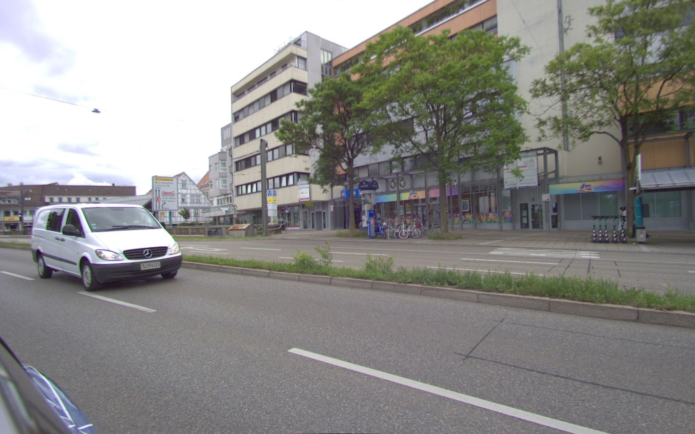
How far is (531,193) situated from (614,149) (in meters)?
6.47

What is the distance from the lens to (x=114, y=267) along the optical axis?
808 centimetres

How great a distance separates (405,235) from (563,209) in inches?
526

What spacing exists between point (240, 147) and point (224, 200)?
40.2 ft

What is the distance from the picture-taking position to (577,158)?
28.3 metres

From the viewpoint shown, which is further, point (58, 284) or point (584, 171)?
point (584, 171)

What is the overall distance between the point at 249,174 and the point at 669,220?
4697 cm

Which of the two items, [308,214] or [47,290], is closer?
[47,290]

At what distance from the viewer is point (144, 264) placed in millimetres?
8553

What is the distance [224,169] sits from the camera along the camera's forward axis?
64.5m

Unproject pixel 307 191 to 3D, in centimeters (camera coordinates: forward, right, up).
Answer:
(4215, -400, 272)

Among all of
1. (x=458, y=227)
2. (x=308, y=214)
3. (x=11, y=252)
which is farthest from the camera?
(x=308, y=214)

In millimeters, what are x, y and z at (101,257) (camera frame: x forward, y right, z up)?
(7909, -5277, -886)

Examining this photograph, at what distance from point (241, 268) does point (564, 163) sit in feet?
89.4

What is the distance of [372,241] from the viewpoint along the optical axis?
22683 mm

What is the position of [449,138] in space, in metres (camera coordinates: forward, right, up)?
(22.45, 6.66, 4.65)

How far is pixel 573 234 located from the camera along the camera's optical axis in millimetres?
23464

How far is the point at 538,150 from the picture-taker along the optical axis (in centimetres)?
2554

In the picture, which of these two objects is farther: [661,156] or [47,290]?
[661,156]

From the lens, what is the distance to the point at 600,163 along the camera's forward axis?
2752cm

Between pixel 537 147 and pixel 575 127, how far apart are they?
5.53 metres

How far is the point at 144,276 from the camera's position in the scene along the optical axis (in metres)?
9.25

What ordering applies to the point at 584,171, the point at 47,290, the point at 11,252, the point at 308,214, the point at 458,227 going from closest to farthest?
the point at 47,290 → the point at 11,252 → the point at 584,171 → the point at 458,227 → the point at 308,214
